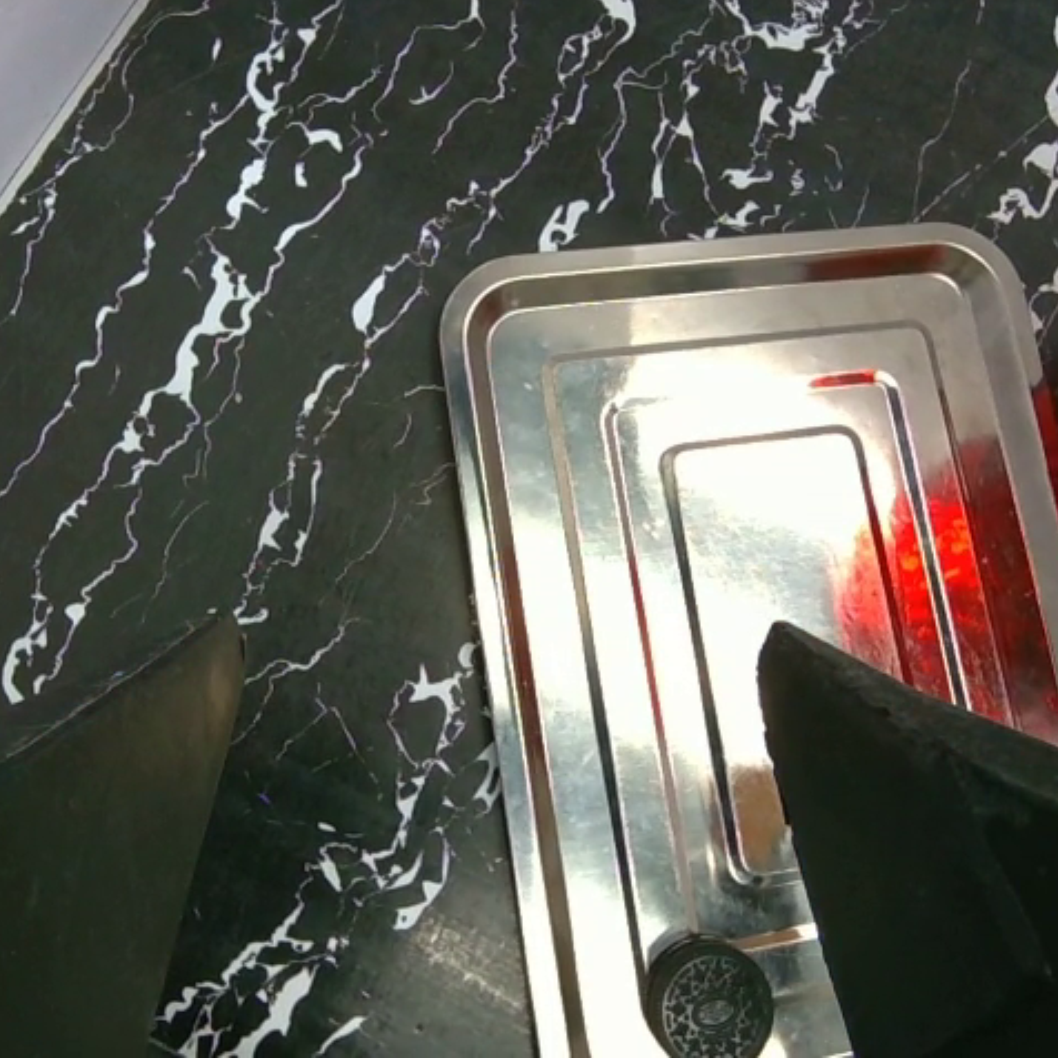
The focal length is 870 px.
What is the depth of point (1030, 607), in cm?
36.5
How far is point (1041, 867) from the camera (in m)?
0.070
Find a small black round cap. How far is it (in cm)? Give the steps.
Pixel: (707, 992)
Endpoints: (645, 996), (772, 996)
Apparent size = 772 - 645 = 127 px
Actual size ≈ 4.7 cm
Distance = focal length × actual size / apparent size = 870 × 4.7 / 127 = 32.2 cm
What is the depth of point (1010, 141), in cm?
40.7
